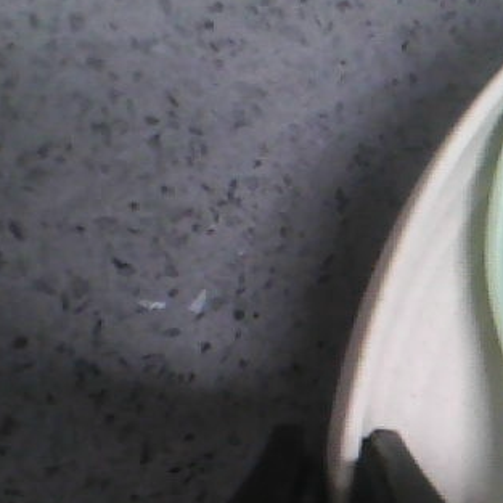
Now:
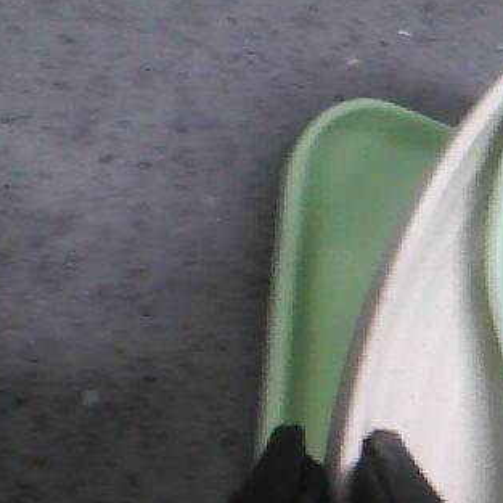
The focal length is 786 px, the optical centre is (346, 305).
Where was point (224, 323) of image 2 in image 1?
out of view
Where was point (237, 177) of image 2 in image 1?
out of view
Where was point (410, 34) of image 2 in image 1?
out of view
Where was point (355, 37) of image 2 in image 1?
out of view
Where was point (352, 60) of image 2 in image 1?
out of view
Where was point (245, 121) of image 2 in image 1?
out of view
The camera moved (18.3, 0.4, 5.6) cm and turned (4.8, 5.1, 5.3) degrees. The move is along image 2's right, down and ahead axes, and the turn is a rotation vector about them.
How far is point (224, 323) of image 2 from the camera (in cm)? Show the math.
In image 1: out of view, so can't triangulate
Depth by eye ≈ 21.4 cm
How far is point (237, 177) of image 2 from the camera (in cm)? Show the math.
In image 1: out of view, so can't triangulate
Depth by eye ≈ 22.7 cm
